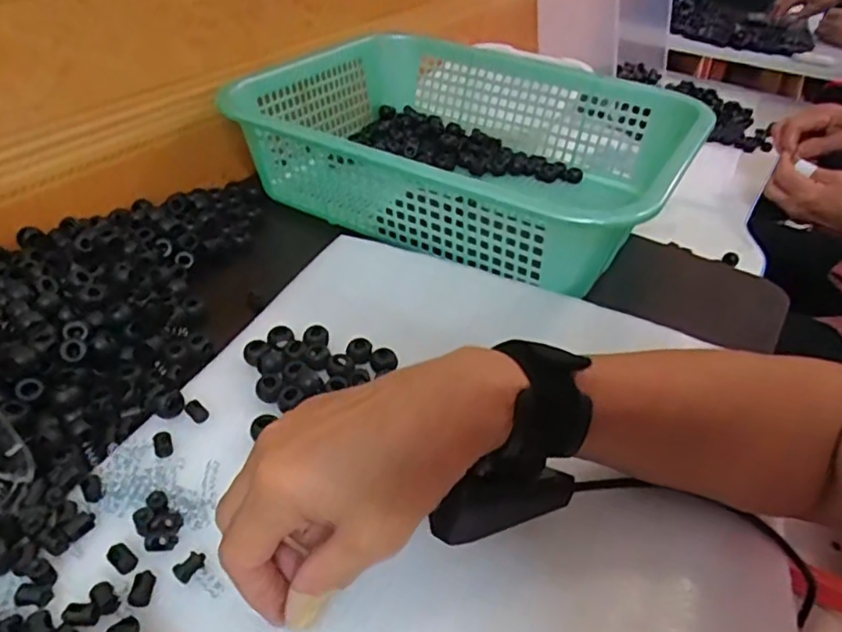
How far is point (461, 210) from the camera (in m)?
0.516
